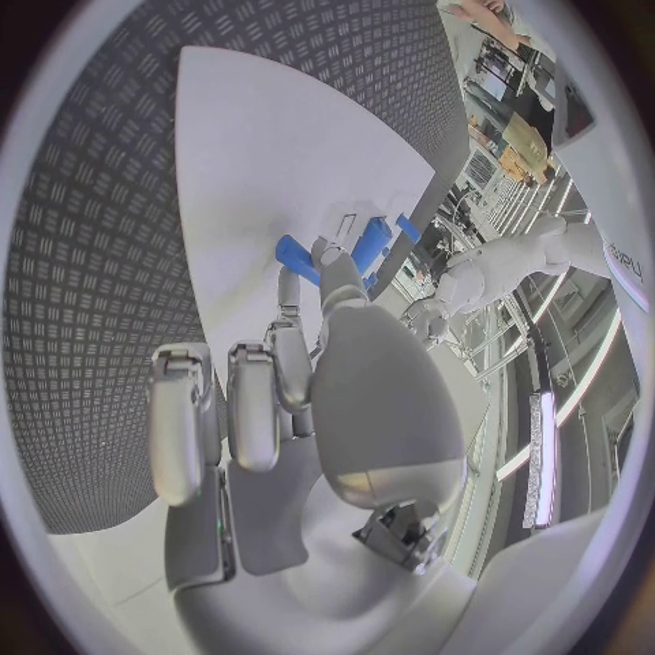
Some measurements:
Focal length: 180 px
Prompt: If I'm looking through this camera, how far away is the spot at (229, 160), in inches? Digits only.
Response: 2.5

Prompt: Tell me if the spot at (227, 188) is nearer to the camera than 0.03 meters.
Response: no

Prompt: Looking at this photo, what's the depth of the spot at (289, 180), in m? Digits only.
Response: 0.094

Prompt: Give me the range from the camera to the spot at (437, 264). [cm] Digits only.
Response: 152.5

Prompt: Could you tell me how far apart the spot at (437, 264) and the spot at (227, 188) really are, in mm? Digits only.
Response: 1912

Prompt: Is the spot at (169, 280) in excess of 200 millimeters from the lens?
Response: no

